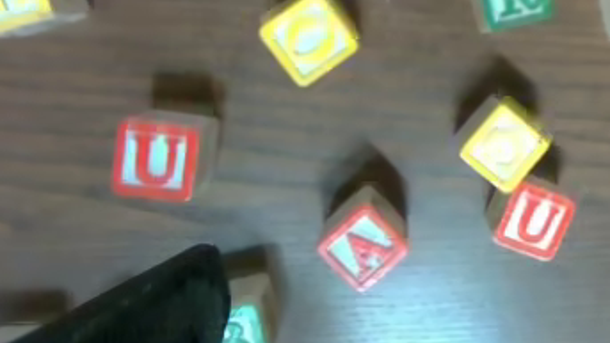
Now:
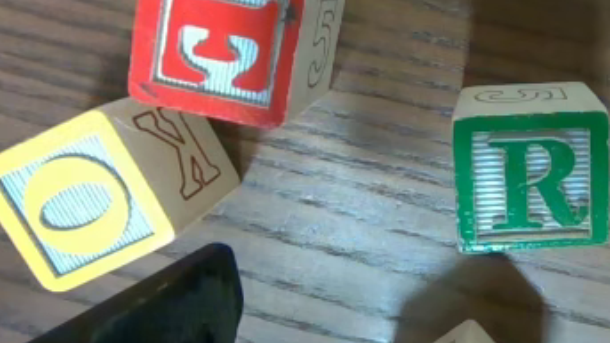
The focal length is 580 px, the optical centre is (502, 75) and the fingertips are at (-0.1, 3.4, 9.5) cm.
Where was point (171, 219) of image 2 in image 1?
[354, 39]
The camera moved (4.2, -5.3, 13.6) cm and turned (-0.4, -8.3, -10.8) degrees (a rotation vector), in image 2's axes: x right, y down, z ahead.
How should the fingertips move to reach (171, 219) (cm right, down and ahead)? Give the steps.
Same point in image 1: (354, 39)
Lens distortion: small
Corrected for the turn = (354, 39) rotated by (0.4, 8.3, 10.8) degrees = (450, 17)
Parallax in x = 450 - 171 = 279 px
Pixels from centre = 450 - 502 = -52 px
Depth = (focal length * move right - pixels from centre * move ahead) / parallax = (580 * 4.2 - (-52) * 13.6) / 279 = (2436 - (-707.2)) / 279 = 3143.2 / 279 = 11.3 cm
Right of the camera = (x - centre x) * depth / focal length = (171 - 502) * 11.3 / 580 = -6.4 cm
Down from the camera = (y - centre y) * depth / focal length = (219 - 75) * 11.3 / 580 = 2.8 cm
Offset = (right, down, depth) - fingertips = (-6.4, 2.8, 11.3) - (-0.1, 3.4, 9.5) = (-6.3, -0.6, 1.8) cm
Would the fingertips close on that exact spot? no
